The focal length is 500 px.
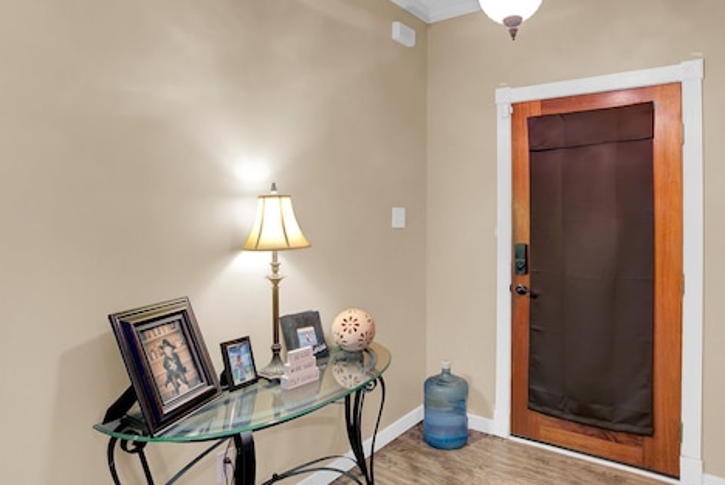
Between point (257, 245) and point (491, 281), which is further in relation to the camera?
point (491, 281)

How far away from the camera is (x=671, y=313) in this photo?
2.41m

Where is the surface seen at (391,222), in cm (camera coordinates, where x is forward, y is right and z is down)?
(294, 18, -12)

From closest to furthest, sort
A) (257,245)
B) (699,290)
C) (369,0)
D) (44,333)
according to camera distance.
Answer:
(44,333) < (257,245) < (699,290) < (369,0)

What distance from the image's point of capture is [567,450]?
9.08 feet

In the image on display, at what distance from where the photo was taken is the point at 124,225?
5.70 feet

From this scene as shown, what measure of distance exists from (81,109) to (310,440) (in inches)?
68.4

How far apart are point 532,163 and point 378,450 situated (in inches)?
73.7

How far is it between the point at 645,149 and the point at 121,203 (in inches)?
94.2

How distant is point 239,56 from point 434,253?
68.4 inches

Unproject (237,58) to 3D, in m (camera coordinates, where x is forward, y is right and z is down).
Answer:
(2.06, -0.51, -0.77)

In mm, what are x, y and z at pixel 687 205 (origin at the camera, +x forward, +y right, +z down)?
(2326, 1603, -183)

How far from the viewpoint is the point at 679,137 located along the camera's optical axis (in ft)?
7.67

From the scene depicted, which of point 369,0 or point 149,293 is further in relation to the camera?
point 369,0

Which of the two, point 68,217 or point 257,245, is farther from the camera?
point 257,245

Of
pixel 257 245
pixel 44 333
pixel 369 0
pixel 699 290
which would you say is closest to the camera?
pixel 44 333

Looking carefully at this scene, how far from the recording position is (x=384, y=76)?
113 inches

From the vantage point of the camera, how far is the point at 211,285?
6.60 ft

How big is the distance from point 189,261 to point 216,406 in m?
0.55

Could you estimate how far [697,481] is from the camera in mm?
2347

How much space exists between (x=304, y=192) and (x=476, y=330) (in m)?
1.43

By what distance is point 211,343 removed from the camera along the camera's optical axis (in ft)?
6.63

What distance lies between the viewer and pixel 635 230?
2.48m
